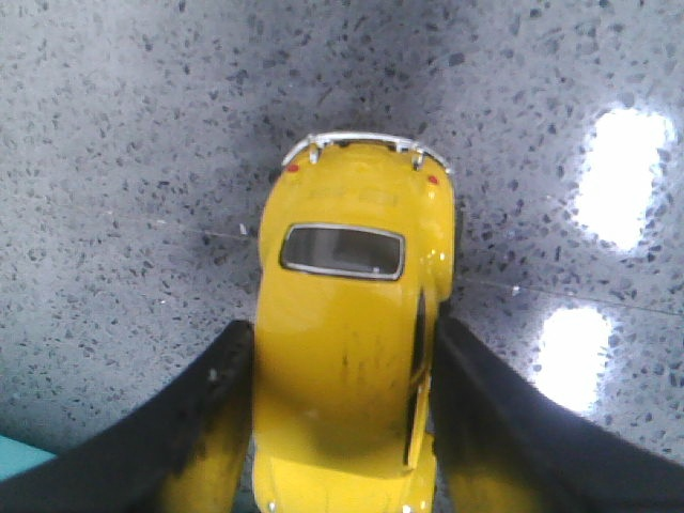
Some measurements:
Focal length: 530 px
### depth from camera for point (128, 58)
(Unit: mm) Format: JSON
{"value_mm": 145}

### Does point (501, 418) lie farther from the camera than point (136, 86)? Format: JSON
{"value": false}

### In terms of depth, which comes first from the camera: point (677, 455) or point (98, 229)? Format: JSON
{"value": "point (677, 455)"}

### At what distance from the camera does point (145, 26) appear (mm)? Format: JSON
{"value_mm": 141}

